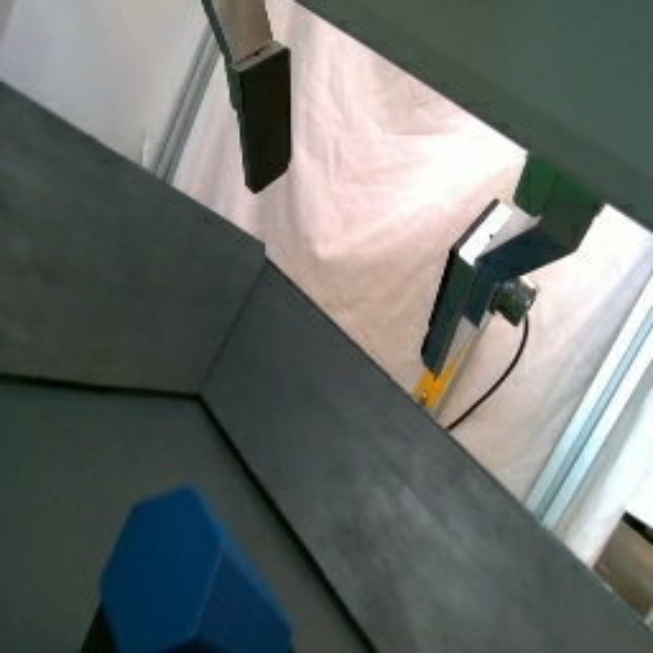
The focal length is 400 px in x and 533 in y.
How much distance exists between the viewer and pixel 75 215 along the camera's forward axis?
0.409 m

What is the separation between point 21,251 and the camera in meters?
0.362

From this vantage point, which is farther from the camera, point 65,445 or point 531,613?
point 531,613

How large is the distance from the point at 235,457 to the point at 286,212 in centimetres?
40.5

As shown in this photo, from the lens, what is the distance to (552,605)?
1.262ft

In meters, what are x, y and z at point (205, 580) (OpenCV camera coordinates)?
(-0.043, 0.072, 0.151)

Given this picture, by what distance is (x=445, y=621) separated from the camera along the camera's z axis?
1.234 ft

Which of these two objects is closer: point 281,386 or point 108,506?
point 108,506

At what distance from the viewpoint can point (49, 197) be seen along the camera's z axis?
0.389 meters

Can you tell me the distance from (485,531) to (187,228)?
45.6cm

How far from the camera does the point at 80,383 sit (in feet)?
1.304

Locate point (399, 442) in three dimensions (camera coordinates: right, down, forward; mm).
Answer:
(97, 102, 482)

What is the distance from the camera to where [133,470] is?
363 mm

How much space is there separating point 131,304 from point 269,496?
22.5 cm

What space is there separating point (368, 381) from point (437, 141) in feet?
1.092

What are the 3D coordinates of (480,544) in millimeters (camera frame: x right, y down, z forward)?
(170, 169, 416)

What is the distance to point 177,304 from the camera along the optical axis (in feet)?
1.655

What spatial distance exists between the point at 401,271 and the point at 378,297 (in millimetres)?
47

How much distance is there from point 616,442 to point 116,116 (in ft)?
3.472

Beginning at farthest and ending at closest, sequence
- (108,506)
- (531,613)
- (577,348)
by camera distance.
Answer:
1. (577,348)
2. (531,613)
3. (108,506)

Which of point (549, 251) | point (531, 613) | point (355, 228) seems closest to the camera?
point (549, 251)

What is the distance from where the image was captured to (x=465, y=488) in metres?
0.451
